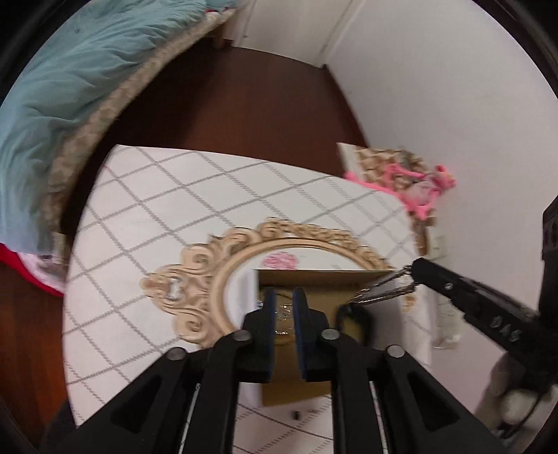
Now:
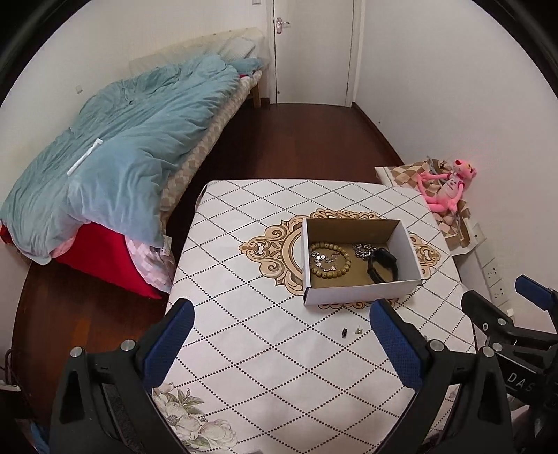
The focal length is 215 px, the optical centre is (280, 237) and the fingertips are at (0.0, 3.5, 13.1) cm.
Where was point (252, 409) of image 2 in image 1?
out of view
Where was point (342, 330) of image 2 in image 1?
[293, 412]
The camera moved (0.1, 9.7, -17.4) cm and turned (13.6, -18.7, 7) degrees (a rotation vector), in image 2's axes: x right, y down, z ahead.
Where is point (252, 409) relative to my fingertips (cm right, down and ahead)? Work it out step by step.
Same point in image 1: out of view, so can't triangulate
Depth ~ 22.6 cm
Right of the camera ~ -3.9 cm
Down from the camera ~ 23.9 cm
Offset = (right, down, depth) - fingertips = (-3.9, 23.9, 22.6) - (0.0, 3.5, 13.1) = (-3.9, 20.4, 9.5) cm
Between the fingers? no
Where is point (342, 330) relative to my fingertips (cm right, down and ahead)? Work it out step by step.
Same point in image 1: (293, 412)
Lens distortion: too large to triangulate
Depth ~ 29.7 cm
Right of the camera ~ 9.5 cm
Down from the camera ~ 14.2 cm
Offset = (right, down, depth) - fingertips = (9.5, 14.2, 29.7) - (0.0, 3.5, 13.1) = (9.5, 10.7, 16.6) cm
Between the fingers? no
